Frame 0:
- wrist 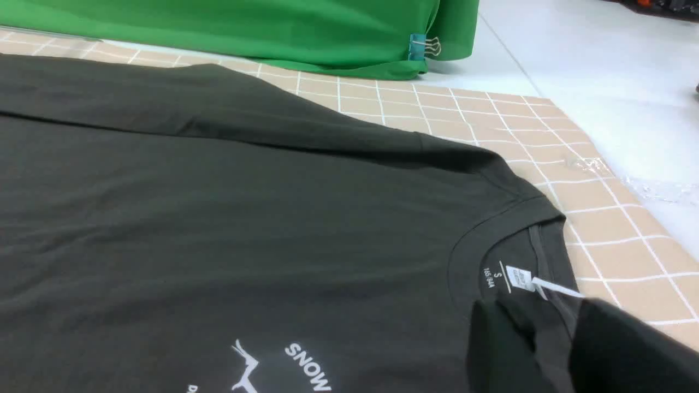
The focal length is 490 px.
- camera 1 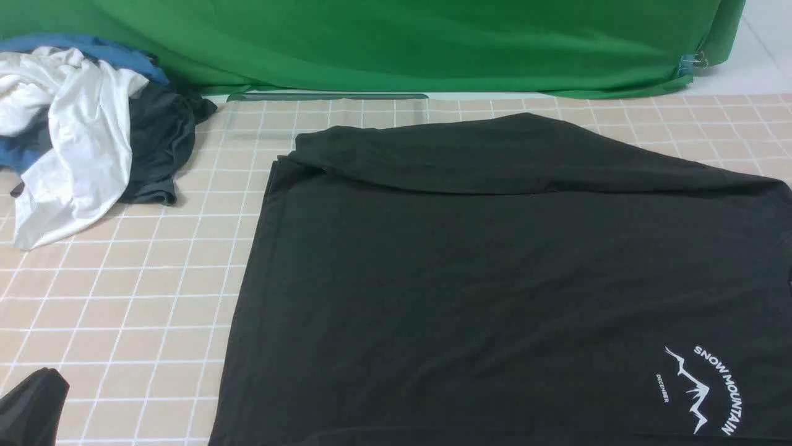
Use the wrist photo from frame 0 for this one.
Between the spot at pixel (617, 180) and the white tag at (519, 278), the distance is 0.23m.
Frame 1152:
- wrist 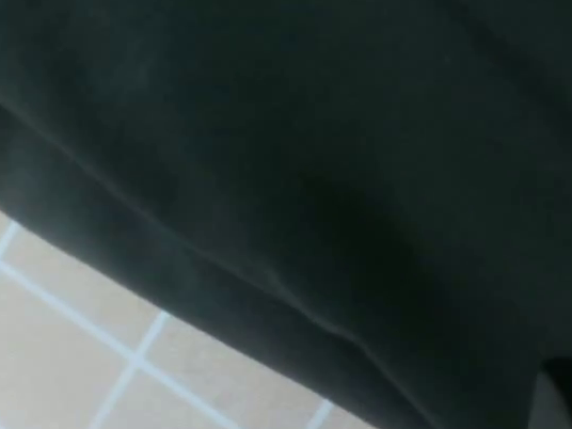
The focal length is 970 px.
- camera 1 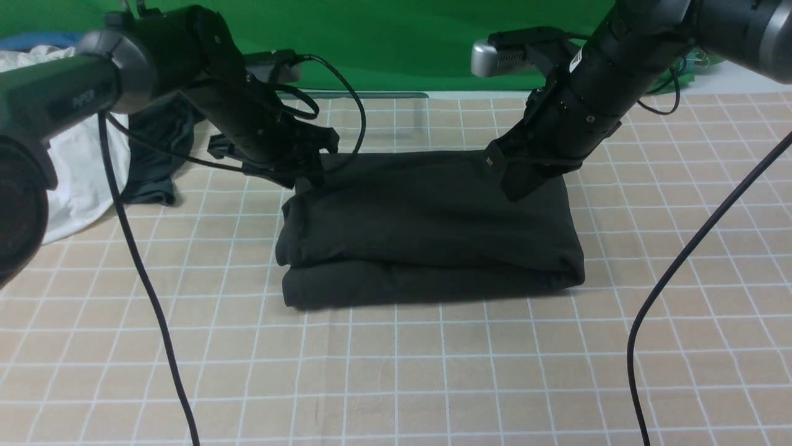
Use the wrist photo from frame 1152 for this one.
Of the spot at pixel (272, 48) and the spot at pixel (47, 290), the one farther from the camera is the spot at pixel (47, 290).
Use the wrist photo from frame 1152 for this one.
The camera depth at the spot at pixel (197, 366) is 0.25m.
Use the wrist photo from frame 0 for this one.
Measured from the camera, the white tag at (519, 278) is 0.34m away.
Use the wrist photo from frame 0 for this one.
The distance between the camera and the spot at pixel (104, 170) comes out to 0.39m.
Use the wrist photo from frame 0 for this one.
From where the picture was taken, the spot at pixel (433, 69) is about 0.74m away.
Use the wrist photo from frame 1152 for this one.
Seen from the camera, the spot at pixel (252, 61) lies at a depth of 0.22m.
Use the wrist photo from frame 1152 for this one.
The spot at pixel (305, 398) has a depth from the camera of 0.25m.
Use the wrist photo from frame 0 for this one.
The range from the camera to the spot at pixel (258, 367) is 0.26m.
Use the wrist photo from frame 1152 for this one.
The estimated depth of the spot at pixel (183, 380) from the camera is 0.25m.
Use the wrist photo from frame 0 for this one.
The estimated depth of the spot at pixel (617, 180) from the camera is 0.50m.
